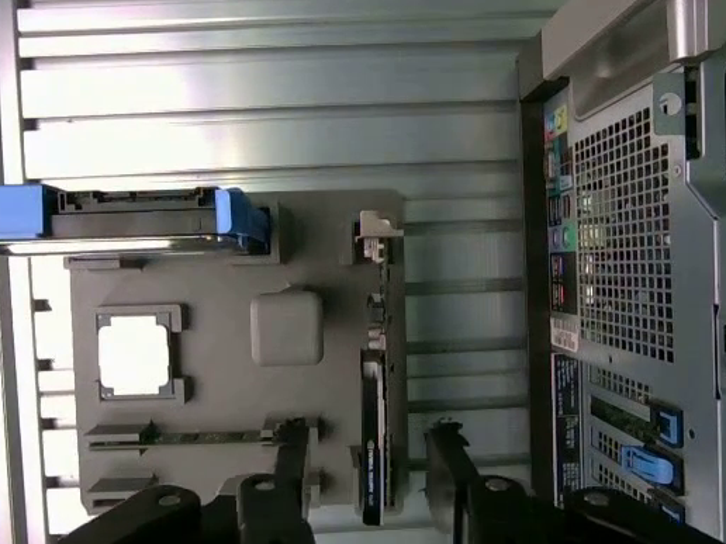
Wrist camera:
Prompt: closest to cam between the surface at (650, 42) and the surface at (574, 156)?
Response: the surface at (650, 42)

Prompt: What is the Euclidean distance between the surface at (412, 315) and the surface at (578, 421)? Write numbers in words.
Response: thirteen centimetres

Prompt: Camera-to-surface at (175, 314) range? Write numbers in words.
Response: thirty-four centimetres

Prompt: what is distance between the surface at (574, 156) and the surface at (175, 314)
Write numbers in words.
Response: twenty-six centimetres

